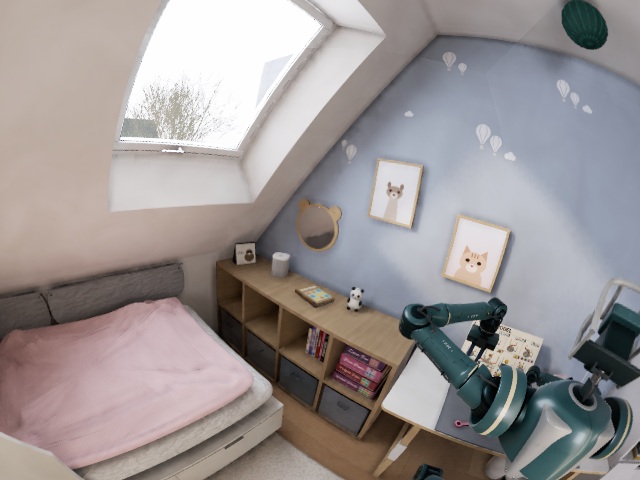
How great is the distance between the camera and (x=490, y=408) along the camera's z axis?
33.5cm

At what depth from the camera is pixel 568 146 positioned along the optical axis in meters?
0.661

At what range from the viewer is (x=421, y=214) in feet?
3.914

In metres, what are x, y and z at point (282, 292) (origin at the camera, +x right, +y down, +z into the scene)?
(-0.230, 0.322, 1.466)

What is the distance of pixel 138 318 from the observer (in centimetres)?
105.1

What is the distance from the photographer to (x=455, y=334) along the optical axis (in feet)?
3.720

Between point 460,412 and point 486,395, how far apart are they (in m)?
0.534

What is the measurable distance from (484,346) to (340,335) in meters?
0.684

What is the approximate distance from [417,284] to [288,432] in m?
1.179

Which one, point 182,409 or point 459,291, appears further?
point 459,291

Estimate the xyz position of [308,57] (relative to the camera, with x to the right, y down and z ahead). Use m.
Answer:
(-0.058, -0.926, 1.002)

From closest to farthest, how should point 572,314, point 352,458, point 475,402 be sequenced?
point 475,402, point 572,314, point 352,458

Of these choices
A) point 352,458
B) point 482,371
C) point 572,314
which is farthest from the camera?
point 352,458

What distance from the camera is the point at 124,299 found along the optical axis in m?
1.166

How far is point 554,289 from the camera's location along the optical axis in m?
0.788

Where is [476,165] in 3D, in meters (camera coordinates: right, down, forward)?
(0.760, -0.362, 0.983)

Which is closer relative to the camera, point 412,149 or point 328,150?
point 412,149

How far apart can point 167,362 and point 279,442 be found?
0.798 m

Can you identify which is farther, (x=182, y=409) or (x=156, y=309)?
(x=156, y=309)

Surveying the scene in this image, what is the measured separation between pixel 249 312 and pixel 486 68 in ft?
6.923

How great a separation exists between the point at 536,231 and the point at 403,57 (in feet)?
3.676

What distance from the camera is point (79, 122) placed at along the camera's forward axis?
1.440ft

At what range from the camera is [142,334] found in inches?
39.09
